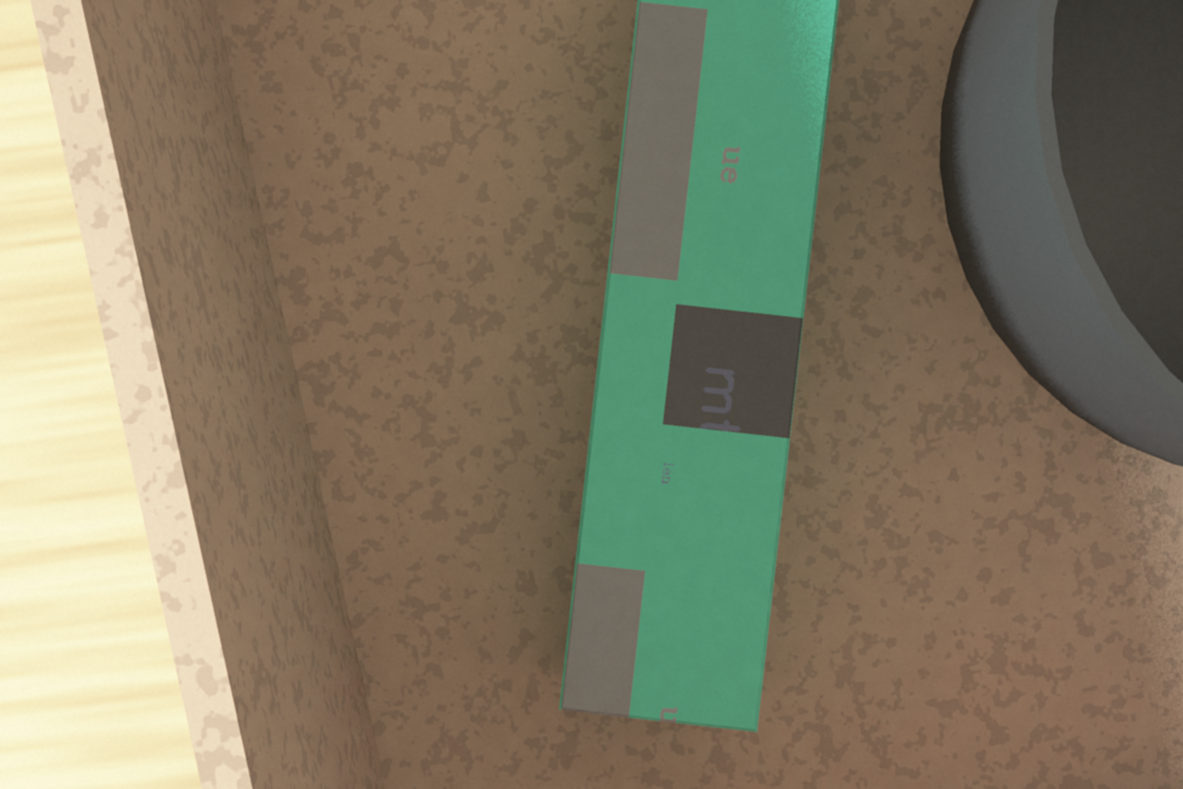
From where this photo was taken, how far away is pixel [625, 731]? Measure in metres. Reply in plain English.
Seen from the camera, pixel [625, 731] lies at a depth of 0.386 meters.
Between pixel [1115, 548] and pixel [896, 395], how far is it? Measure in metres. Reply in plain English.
Going straight from pixel [896, 395] to pixel [1115, 548] covers 0.066 meters.
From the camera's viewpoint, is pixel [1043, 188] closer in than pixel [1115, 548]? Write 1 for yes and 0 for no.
1
